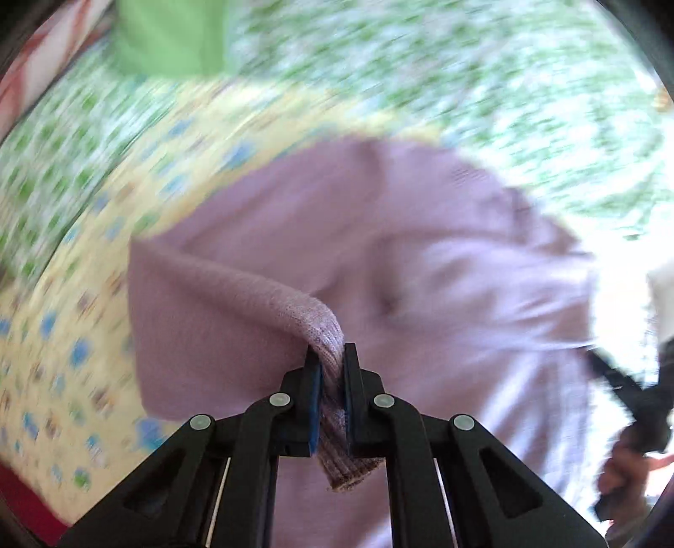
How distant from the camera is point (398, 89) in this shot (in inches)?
10.67

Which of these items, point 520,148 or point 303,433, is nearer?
point 303,433

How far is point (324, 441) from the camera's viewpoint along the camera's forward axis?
94mm

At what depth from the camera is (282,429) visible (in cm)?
6.7

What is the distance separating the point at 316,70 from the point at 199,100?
0.613 feet

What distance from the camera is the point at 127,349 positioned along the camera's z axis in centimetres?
20.3

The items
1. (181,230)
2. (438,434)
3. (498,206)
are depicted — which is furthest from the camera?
(498,206)

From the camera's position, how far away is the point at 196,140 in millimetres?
278

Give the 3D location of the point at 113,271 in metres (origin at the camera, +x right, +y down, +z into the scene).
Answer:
(-0.256, -0.012, 0.224)

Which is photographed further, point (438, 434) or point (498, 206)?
point (498, 206)

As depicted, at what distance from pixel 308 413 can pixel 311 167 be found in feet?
0.903

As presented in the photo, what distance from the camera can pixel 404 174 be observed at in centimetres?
30.4

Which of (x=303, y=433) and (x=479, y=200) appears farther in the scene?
(x=479, y=200)

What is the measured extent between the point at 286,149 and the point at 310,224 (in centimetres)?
11.9

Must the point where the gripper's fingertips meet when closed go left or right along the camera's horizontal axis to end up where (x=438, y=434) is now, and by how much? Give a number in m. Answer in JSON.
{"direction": "right", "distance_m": 0.032}

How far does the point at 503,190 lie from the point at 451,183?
11.5 centimetres

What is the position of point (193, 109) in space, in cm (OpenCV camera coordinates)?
(-20.9, -26.0, 28.6)

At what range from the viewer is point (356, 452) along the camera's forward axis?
6.4cm

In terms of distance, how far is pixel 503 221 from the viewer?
32.3cm

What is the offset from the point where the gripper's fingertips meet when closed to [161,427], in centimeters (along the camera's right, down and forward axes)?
(-16.6, 10.7, 5.2)

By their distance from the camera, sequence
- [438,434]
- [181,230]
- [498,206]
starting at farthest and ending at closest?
[498,206]
[181,230]
[438,434]

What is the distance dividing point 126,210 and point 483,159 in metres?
0.525

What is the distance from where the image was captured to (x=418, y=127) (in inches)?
12.75

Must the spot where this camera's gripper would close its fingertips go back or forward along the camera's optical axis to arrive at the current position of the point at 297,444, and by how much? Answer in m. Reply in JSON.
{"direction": "back", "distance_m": 0.067}

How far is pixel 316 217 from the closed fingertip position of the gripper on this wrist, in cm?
16.8

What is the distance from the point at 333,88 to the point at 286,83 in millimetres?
69

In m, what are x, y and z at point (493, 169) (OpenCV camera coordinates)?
(0.268, -0.186, 0.340)
